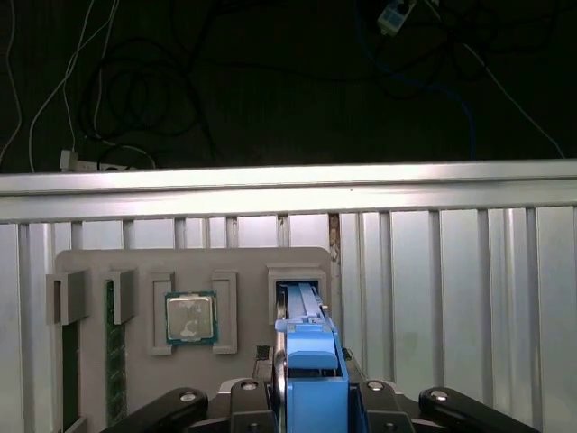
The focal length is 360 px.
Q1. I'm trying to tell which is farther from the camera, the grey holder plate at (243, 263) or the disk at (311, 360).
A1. The grey holder plate.

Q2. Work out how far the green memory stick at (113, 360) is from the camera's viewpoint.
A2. 24.8 cm.

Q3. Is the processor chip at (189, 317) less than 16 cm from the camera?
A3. No.

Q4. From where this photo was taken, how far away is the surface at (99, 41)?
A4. 109.9 cm.

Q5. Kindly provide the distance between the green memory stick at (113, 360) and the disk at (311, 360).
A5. 18.9 cm.

